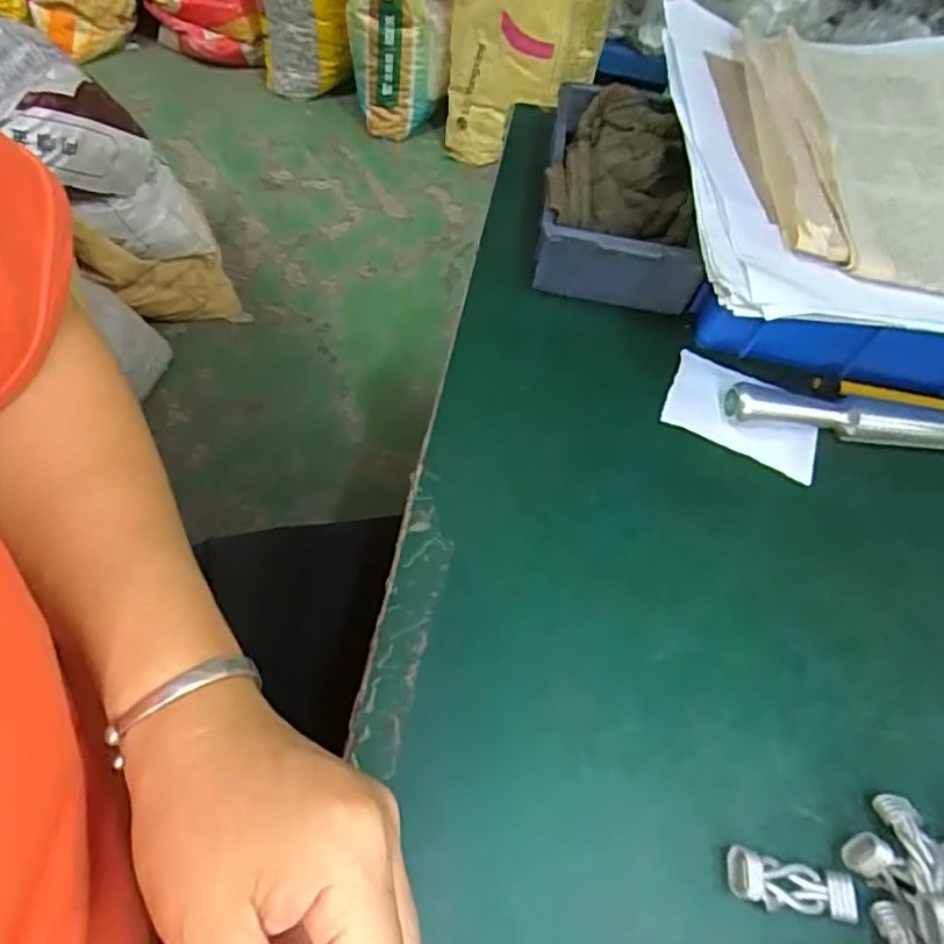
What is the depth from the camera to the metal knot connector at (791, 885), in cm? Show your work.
Edge pixels: (725, 871), (859, 906)
Real size across the line of sight ≈ 5.0 cm
Size in the image = √((859 − 725)² + (906 − 871)²) = 138 px
Focal length ≈ 710 px
Depth = focal length × real size ÷ size in the image = 710 × 5.0 ÷ 138 = 25.7 cm
